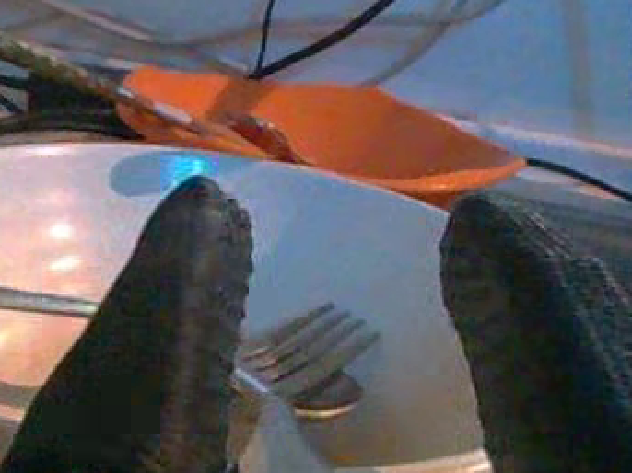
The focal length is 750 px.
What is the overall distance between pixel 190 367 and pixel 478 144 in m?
0.344

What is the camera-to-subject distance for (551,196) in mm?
527

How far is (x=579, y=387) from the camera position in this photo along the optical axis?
2.64 inches

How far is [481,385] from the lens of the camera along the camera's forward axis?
84 mm

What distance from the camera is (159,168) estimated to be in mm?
235

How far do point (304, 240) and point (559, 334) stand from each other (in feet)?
0.558

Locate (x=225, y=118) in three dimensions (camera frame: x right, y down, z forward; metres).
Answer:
(-0.052, -0.066, 0.415)

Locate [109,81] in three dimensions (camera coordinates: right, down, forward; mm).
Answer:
(-86, -63, 300)

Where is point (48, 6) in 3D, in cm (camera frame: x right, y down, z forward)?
(-19.4, -16.6, 51.8)

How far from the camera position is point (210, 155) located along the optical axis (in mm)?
245

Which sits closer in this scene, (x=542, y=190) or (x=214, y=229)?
(x=214, y=229)

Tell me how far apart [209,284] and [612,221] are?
18.45 inches

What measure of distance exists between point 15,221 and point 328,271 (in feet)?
0.307

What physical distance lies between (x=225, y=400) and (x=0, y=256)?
142 mm

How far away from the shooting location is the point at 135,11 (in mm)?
517

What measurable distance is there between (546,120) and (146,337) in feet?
1.700

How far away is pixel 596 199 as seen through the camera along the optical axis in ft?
1.766

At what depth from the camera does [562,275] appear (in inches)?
3.07

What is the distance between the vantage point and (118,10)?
0.518 metres
